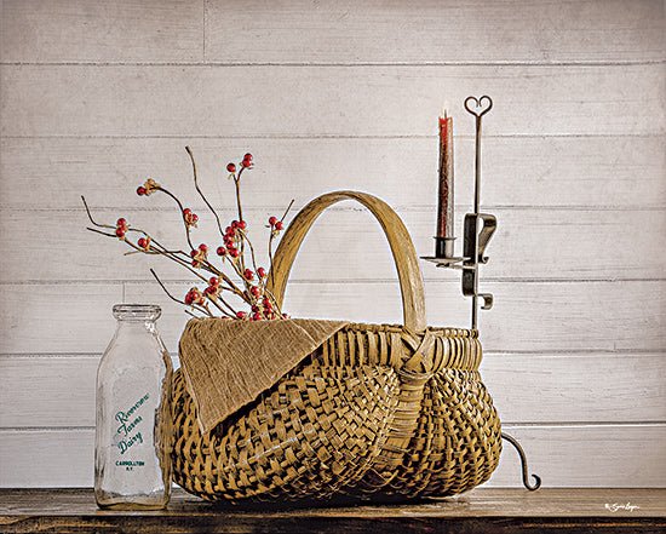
To grasp the glass milk bottle, what opening width is needed?
Answer: About 8cm
Compute the real length of the metal candle holder located at x=476, y=252.
Answer: About 50cm
From the camera's point of view, which is nearer: the woven basket or the metal candle holder located at x=476, y=252?
Answer: The woven basket
what length is the glass milk bottle
Answer: About 23cm
Estimate, in the real 3D scene, the distance from the berry branch located at x=200, y=253 to the woven basket located at x=354, y=405.
Answer: About 26cm
What depth does the camera see the glass milk bottle at?
Answer: About 137cm
I'm about to grab the woven basket. How wide is it?
Answer: About 36cm
please estimate depth for the tan linen cloth located at x=242, y=360
Answer: About 133cm
